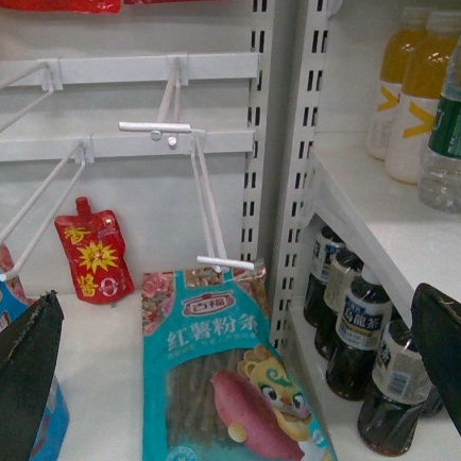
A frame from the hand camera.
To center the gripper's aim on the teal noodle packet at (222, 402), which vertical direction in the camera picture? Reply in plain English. Direction: down.
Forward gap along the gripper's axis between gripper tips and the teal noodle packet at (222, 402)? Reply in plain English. I'd say 223 mm.
